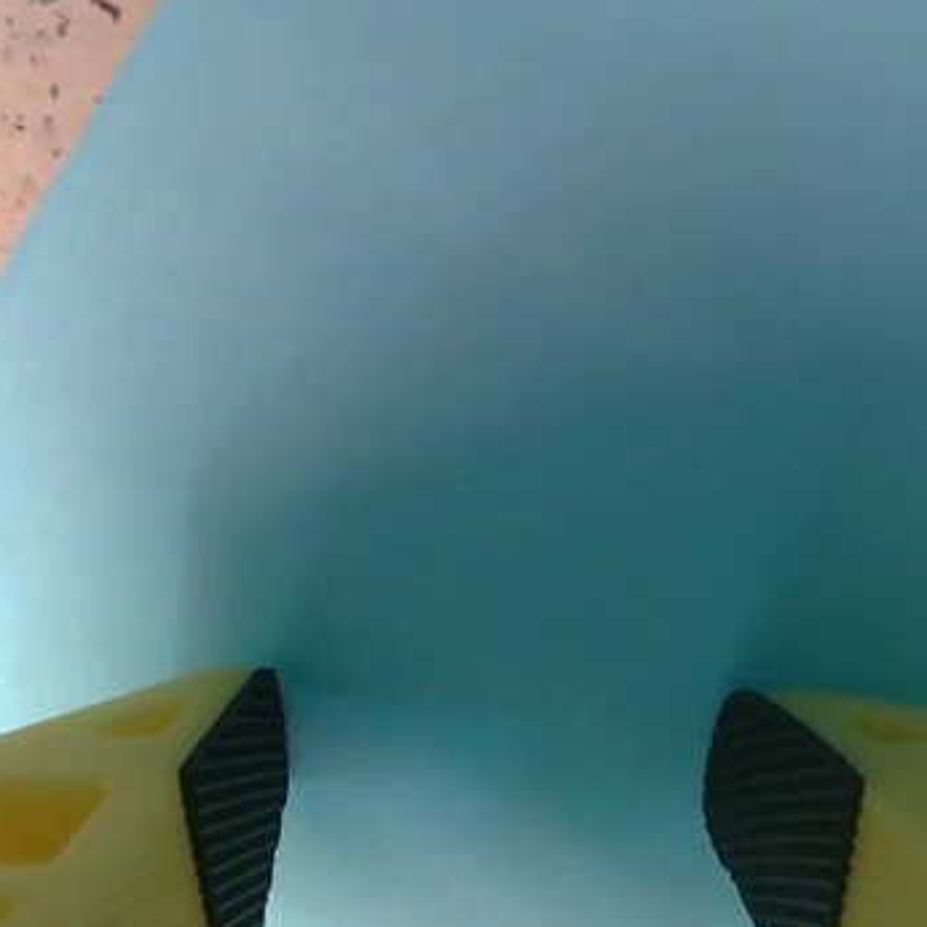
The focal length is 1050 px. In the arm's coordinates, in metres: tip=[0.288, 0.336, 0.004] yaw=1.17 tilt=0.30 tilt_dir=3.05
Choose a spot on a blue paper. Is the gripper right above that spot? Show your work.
Blue paper: at (703, 204)
Where the gripper would land: (517, 719)
Offset right in the picture ≈ 0.015 m
Offset up in the picture ≈ 0.046 m
Picture right, in the arm's axes = (cos(yaw), sin(yaw)) = (cos(1.17), sin(1.17)) = (0.390, 0.921)
Picture up, in the arm's axes = (-sin(yaw), cos(yaw)) = (-0.921, 0.390)
Move = offset right × picture right + offset up × picture up = 0.015 × (0.390, 0.921) + 0.046 × (-0.921, 0.390) = (-0.037, 0.032) m
Goal = tip + move = (0.288, 0.336) + (-0.037, 0.032) = (0.251, 0.368) m
Distance to move = √((-0.037)² + 0.032²) = 0.049 m
Lined up (within 0.02 m)? 0.049 ≥ 0.02, so no
